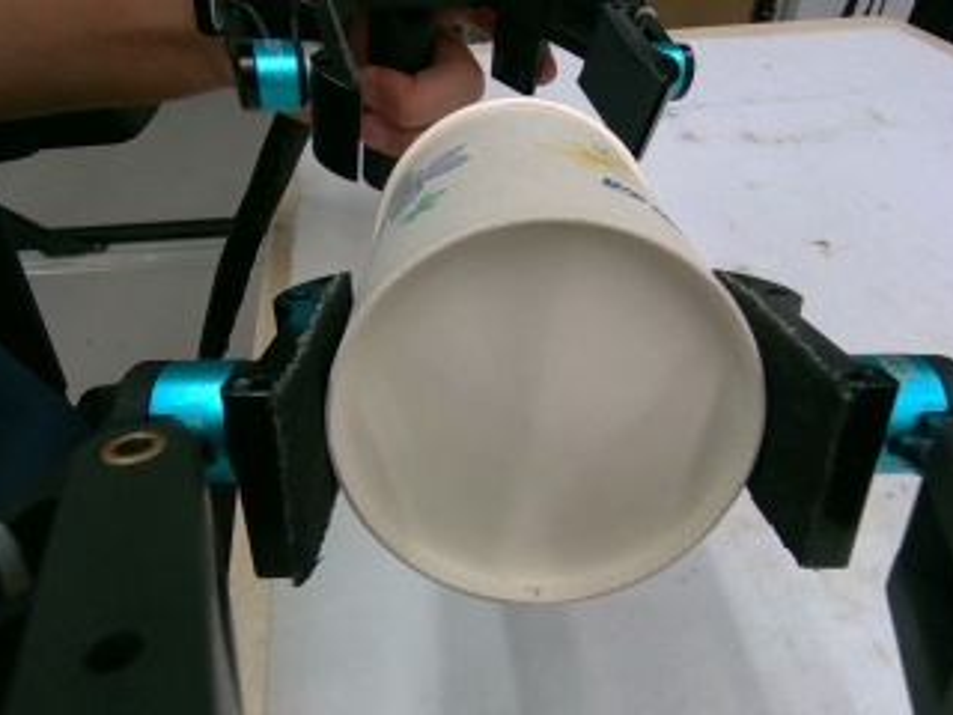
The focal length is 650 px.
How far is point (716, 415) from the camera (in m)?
0.084
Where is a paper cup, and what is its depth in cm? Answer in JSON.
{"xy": [546, 403], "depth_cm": 8.4}
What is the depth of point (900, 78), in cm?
47.3
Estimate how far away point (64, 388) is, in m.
0.502
